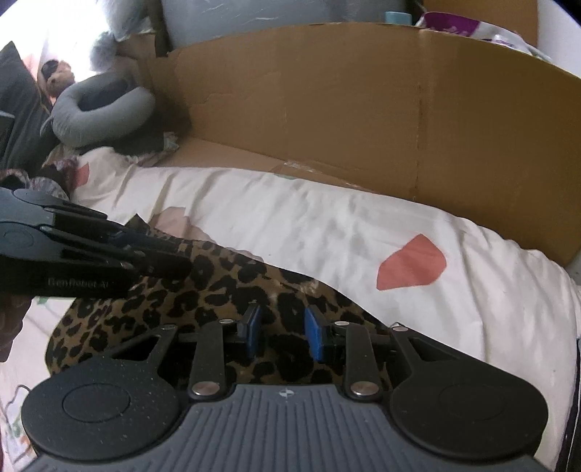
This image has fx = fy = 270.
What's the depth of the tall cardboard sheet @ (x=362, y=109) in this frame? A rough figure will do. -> approximately 272 mm
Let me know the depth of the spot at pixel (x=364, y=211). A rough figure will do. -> approximately 285 mm
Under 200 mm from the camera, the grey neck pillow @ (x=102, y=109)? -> no
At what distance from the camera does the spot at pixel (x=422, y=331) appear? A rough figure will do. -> approximately 182 mm
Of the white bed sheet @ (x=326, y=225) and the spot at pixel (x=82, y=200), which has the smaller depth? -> the white bed sheet @ (x=326, y=225)
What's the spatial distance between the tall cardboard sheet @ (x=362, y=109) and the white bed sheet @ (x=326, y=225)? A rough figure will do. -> approximately 141 mm
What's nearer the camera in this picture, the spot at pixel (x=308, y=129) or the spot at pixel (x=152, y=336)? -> the spot at pixel (x=152, y=336)
